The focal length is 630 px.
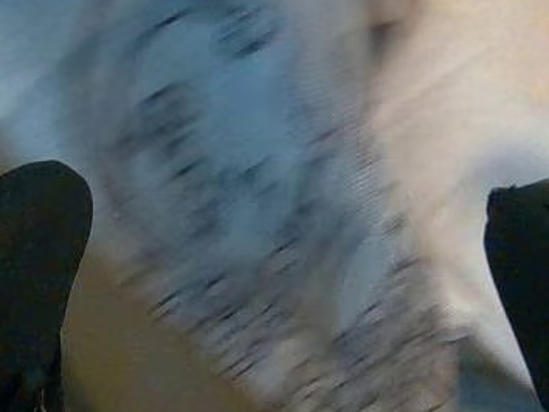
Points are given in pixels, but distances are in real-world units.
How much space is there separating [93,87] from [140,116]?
0.01 meters

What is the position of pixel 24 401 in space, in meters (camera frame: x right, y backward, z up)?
(-0.030, -0.076, -0.023)

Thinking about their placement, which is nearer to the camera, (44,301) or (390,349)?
(44,301)

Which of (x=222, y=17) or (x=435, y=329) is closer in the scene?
(x=222, y=17)

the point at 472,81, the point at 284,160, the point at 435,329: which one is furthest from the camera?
the point at 472,81

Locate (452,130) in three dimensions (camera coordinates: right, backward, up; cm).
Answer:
(12.0, -43.4, 5.1)

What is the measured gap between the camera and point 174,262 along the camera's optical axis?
172mm

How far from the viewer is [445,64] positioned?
0.48 meters

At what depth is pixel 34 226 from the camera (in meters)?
0.08

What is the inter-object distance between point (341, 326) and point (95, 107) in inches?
4.95

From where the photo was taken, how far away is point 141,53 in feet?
0.47

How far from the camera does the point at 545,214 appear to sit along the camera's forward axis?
8.9 cm

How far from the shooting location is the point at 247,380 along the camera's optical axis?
0.692ft

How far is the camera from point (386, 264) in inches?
9.39

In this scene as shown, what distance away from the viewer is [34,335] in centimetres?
7.8

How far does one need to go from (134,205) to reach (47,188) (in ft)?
0.22

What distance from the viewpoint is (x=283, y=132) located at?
176mm

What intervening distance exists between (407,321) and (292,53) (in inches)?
5.30

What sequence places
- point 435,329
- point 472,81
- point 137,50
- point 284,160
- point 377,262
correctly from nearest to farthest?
1. point 137,50
2. point 284,160
3. point 377,262
4. point 435,329
5. point 472,81

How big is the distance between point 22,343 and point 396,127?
15.66 inches

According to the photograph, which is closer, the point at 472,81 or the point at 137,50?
the point at 137,50

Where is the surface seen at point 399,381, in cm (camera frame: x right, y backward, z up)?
(5.0, -26.8, -7.1)

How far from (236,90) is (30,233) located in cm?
9.3
